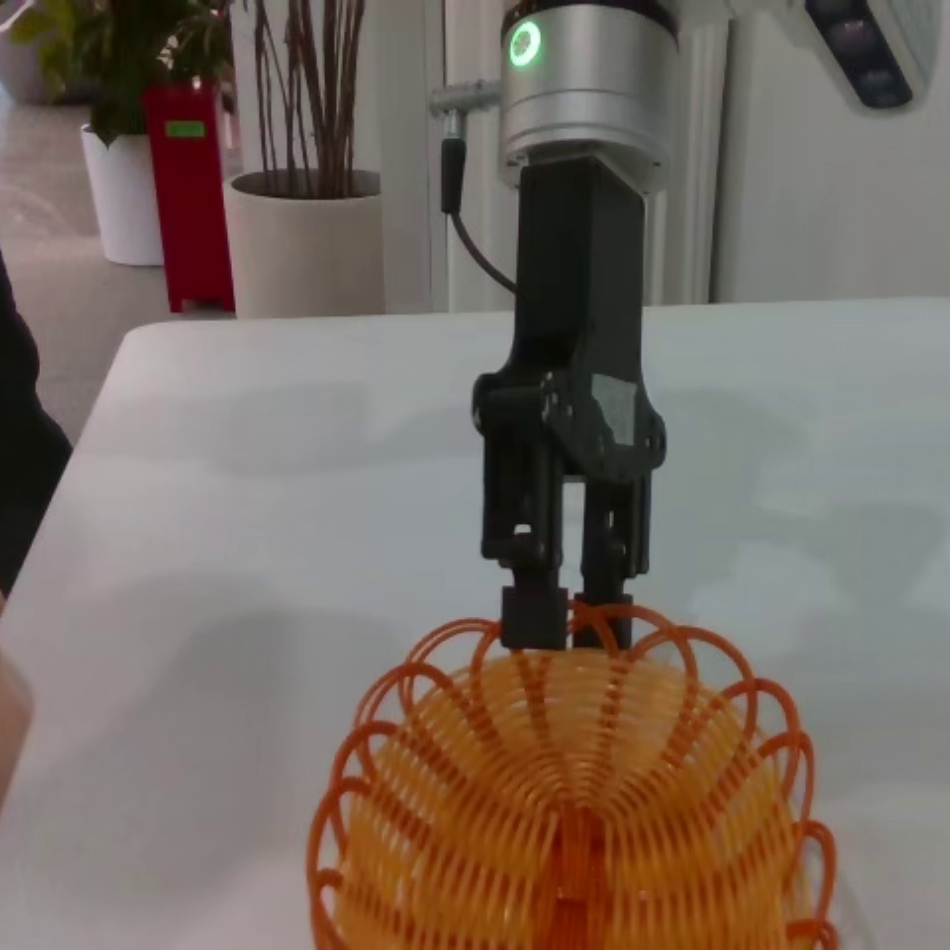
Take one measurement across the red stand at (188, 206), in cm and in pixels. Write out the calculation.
True size ≈ 53.8 cm
Opposite edges: (179, 85), (196, 298)
Apparent size = √((196 - 179)² + (298 - 85)²) = 214 px
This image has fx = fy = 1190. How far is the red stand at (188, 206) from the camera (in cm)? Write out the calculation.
Distance = focal length · true size / apparent size = 1190 · 53.8 / 214 = 299.2 cm
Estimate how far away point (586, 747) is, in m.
0.373
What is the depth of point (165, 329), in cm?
77.9
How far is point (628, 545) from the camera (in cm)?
39.6
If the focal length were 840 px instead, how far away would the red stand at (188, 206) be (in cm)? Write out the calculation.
Distance = focal length · true size / apparent size = 840 · 53.8 / 214 = 211.2 cm
